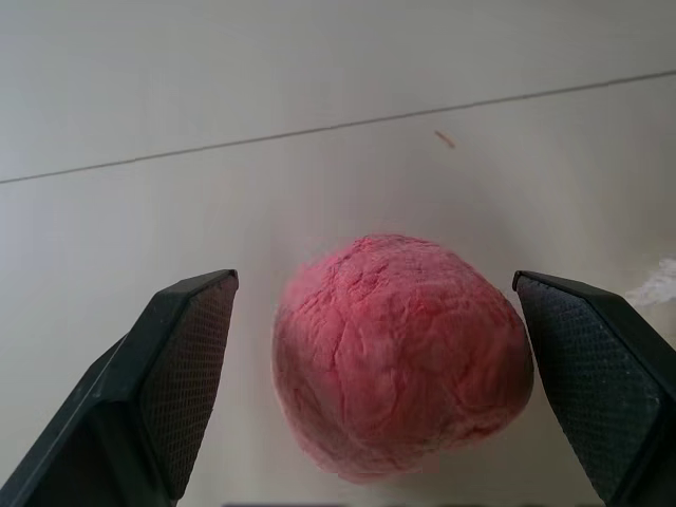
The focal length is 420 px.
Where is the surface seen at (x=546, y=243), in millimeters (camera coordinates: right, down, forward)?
(70, -4, 139)

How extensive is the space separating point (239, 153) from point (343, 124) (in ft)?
0.14

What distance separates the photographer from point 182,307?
74 mm

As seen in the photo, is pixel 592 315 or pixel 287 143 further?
pixel 287 143

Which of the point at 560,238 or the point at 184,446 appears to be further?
the point at 560,238

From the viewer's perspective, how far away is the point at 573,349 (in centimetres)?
7.6

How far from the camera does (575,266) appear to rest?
0.14 m

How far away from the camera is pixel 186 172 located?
6.53 inches

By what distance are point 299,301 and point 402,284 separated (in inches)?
0.81

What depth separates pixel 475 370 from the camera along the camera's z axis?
0.07 m

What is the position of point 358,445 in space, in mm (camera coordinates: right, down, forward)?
(4, 34, 73)

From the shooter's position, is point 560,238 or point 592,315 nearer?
point 592,315

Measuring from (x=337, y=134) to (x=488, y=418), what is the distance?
0.12 meters

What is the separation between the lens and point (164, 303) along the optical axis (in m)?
0.07

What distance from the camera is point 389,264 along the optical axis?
0.08m

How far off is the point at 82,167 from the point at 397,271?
0.509 ft

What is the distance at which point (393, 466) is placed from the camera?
75 millimetres

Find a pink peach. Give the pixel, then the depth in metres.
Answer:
(401,359), 0.071 metres
